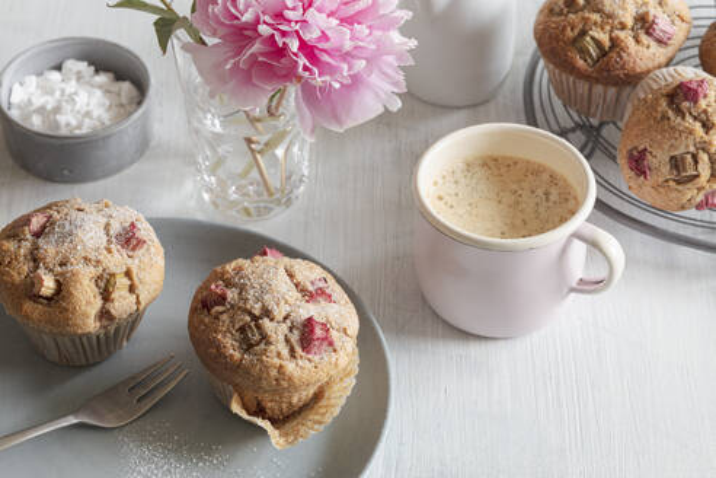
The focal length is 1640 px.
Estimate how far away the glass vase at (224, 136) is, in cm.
88.1
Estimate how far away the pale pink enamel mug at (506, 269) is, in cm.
81.0
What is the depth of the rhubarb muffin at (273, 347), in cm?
76.8
